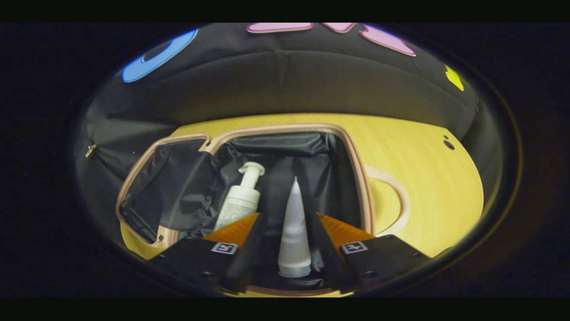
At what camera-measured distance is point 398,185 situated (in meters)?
0.19

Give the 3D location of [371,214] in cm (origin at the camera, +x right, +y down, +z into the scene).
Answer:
(10.2, 6.9, 12.1)

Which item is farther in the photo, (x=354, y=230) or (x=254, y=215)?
(x=254, y=215)

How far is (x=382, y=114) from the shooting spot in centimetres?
33.0

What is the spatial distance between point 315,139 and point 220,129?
303 millimetres

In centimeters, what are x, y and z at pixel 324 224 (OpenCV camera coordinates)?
(3.7, 6.8, 11.2)

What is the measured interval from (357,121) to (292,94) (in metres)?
0.20

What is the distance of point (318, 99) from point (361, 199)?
310mm

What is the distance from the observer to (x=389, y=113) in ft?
1.02

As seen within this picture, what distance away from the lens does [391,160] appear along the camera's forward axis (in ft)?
0.76

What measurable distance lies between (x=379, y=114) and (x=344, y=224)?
0.42m

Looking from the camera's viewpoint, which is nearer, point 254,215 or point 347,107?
point 254,215

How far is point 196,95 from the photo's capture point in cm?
30.1

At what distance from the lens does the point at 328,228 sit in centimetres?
10.2

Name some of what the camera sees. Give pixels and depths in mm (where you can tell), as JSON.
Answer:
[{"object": "suitcase", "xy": [352, 147], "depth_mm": 191}, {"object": "pale squeeze tube", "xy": [293, 232]}, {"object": "white pump bottle", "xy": [240, 200]}, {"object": "wooden table", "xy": [424, 169]}]

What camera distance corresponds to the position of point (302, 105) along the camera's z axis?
1.186 feet

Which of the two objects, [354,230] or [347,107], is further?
[347,107]

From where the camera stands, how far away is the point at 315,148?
0.24m
